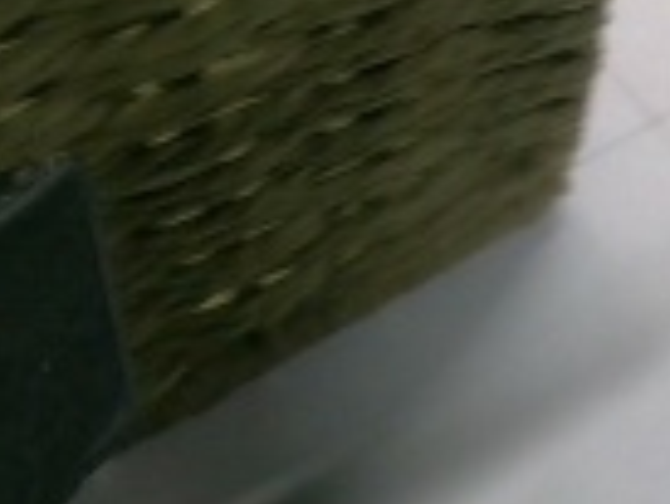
I want to know how far pixel <418, 61> is from the camera. (Unit: cm) Round it.
14
I want to know how far pixel <511, 144> is from the camera. (Unit: cm) Round it.
16
I want to know how far pixel <129, 26> is from the camera. (Unit: cm) Round it.
11
I want to know how far pixel <457, 119> is from the camera. (Unit: cm) Round it.
15
I want to know how far pixel <613, 242> is from the camera. (Unit: cm) Round it.
19
I want to know how far pixel <2, 374> is from the camera. (Unit: cm) Round it.
8
Between pixel <418, 61> and pixel <129, 26>, how far is it, in cm? Round it.
4
